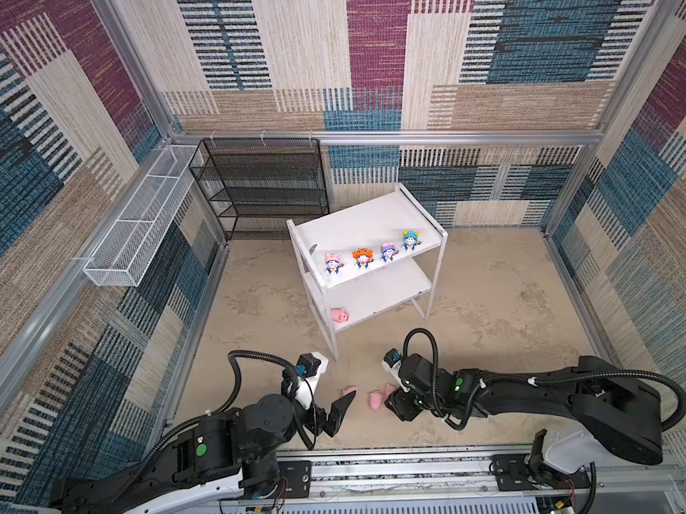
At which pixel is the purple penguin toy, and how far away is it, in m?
(388, 250), 0.683 m
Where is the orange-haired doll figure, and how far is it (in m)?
(362, 256), 0.671 m
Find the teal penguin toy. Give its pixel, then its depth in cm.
(410, 238), 70.1 cm
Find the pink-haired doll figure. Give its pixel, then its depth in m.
(332, 263), 0.666 m
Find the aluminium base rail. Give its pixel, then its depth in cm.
(462, 484), 74.5 cm
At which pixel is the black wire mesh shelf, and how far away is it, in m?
(253, 187), 1.119 m
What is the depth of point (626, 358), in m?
0.907
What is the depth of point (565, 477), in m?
0.635
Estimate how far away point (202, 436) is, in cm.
50.8
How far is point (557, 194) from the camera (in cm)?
116.4
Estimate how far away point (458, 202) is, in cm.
118.9
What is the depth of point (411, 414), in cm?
74.6
